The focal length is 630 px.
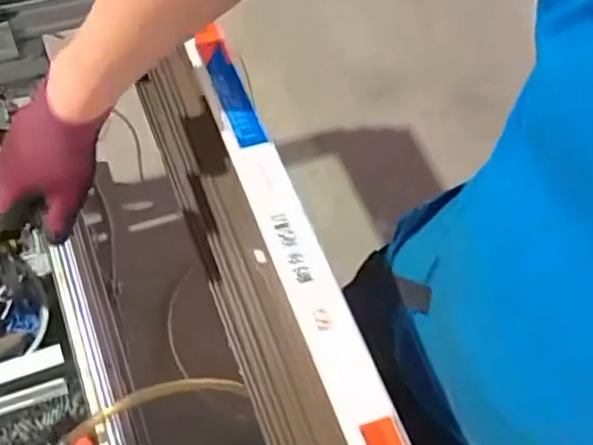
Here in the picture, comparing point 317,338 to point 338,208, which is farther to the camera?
point 338,208

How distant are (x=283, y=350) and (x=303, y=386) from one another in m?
0.04

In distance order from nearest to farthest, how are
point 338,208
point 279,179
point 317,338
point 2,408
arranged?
point 317,338 < point 279,179 < point 2,408 < point 338,208

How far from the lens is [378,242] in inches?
68.19

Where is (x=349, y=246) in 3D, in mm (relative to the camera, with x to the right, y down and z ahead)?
(135, 66, 1703)

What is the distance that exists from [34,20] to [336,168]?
104.9cm

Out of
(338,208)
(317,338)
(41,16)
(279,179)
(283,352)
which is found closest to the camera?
(317,338)

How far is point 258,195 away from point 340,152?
1357 millimetres

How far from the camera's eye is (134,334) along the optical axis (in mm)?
1512

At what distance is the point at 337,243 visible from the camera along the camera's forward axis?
5.605ft

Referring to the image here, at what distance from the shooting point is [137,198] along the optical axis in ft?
5.37

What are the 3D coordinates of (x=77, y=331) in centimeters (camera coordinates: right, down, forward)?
(-27.9, 14.0, 76.5)

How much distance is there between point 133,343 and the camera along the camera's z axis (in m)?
1.50

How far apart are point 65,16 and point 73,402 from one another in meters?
0.57

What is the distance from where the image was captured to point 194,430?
4.531ft

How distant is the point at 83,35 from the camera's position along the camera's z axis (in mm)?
471

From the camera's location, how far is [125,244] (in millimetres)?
1577

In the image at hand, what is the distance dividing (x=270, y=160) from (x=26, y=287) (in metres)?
0.61

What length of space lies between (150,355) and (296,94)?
0.98 meters

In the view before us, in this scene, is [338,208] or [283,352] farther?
[338,208]

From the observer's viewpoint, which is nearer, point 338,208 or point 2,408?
point 2,408

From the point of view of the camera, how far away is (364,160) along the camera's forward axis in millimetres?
1815

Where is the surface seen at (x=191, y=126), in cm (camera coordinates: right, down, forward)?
(-10.1, -9.1, 59.7)
